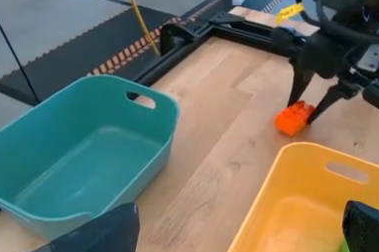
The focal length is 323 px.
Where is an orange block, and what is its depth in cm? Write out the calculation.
Pixel: (291, 119)
Edge pixels: (279, 129), (311, 106)
Size in the image = √((311 − 279)² + (129 − 106)²) = 39 px
True size ≈ 6.0 cm
Distance = focal length × true size ÷ size in the image = 323 × 6.0 ÷ 39 = 49.7 cm
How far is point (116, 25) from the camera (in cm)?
253.5
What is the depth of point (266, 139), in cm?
46.4
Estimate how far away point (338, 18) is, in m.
0.353
